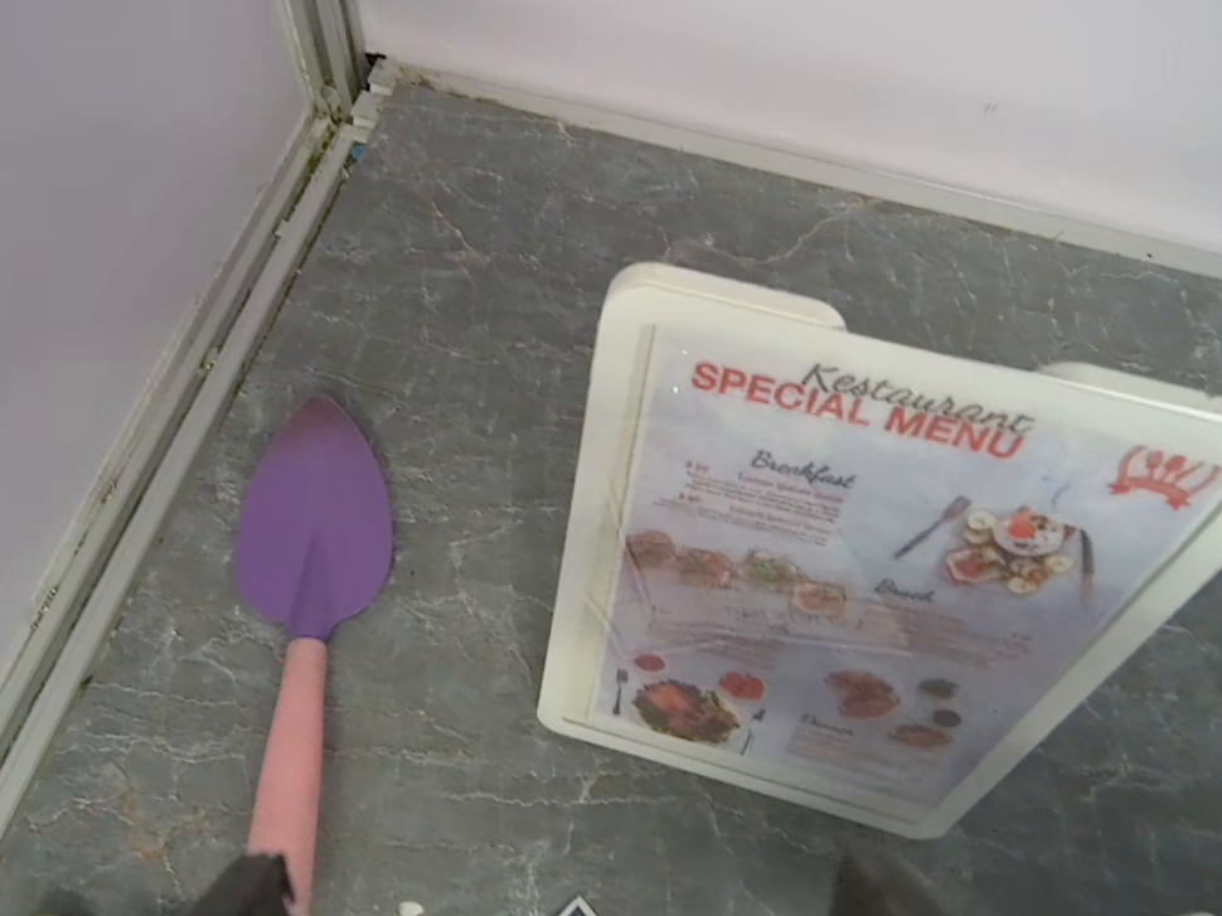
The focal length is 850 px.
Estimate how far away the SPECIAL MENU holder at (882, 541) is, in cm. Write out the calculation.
Physical span ≈ 16.7 cm
Edge pixels: (572, 499), (1146, 636)
Apparent span = √((1146 - 572)² + (636 - 499)²) = 590 px
Distance from the camera = focal length × physical span / apparent span = 850 × 16.7 / 590 = 24.1 cm
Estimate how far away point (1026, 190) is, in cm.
50.6
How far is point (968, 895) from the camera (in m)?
0.339
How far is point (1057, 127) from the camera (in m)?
0.472
